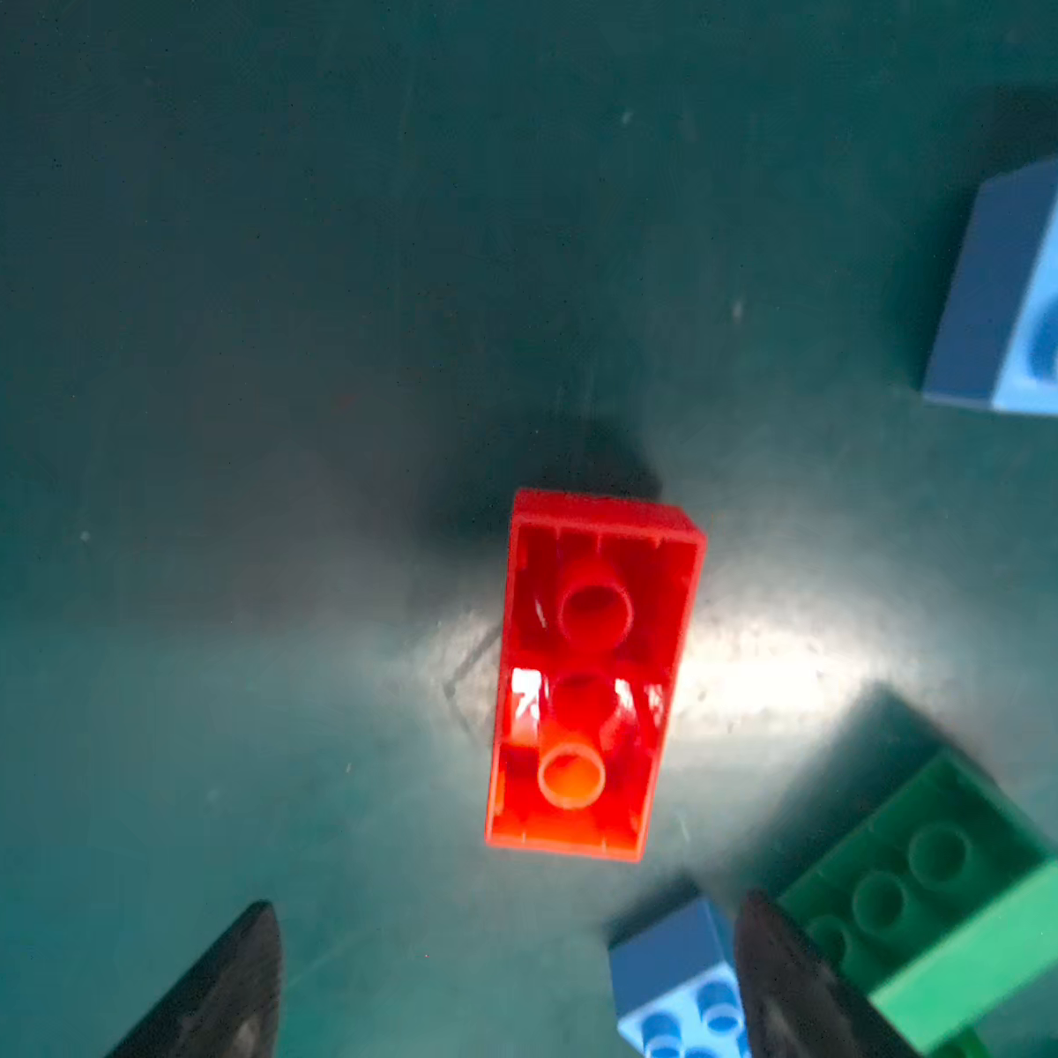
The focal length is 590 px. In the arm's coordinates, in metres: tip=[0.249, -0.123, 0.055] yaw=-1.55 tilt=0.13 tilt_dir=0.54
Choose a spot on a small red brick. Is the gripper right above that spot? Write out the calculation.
Small red brick: at (592, 677)
Going straight down, the gripper lands at: (504, 797)
Error right in the image ≈ 0.017 m
Error up in the image ≈ 0.026 m
Image right, in the arm's axes = (cos(yaw), sin(yaw)) = (cos(-1.55), sin(-1.55)) = (0.021, -1.000)
Image up, in the arm's axes = (-sin(yaw), cos(yaw)) = (1.000, 0.021)
Move = error right × image right + error up × image up = 0.017 × (0.021, -1.000) + 0.026 × (1.000, 0.021) = (0.026, -0.016) m
Goal = tip + move = (0.249, -0.123) + (0.026, -0.016) = (0.275, -0.139) m
Length of the move = √(0.026² + (-0.016)²) = 0.031 m
Lined up (within 0.02 m)? 0.031 ≥ 0.02, so no
